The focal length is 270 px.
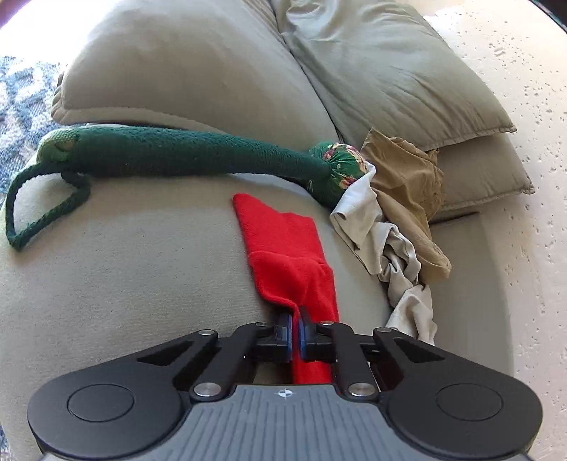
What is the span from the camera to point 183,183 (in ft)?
0.505

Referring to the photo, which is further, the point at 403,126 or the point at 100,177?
the point at 403,126

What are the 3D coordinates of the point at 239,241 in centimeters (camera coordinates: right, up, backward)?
(-2.9, 0.5, -16.2)

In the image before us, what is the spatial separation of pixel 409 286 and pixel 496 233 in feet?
1.528

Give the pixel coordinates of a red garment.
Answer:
(284, 248)

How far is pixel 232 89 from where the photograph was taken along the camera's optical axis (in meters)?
0.226

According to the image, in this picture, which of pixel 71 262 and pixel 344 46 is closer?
pixel 71 262

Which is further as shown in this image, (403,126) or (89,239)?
(403,126)

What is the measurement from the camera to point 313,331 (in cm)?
11.1

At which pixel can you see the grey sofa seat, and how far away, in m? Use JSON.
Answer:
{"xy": [142, 248], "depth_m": 0.113}

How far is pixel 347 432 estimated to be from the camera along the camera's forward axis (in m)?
0.045

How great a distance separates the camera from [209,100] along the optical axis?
0.199 metres

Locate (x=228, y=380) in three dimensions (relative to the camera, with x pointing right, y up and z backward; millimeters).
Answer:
(-16, -36, -65)

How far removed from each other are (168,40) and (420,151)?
42.9cm

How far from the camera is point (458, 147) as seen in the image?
457mm

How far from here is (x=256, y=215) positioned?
0.181m

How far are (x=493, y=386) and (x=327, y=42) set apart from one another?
0.595 meters

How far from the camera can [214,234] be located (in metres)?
0.151

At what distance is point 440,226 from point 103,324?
0.639m
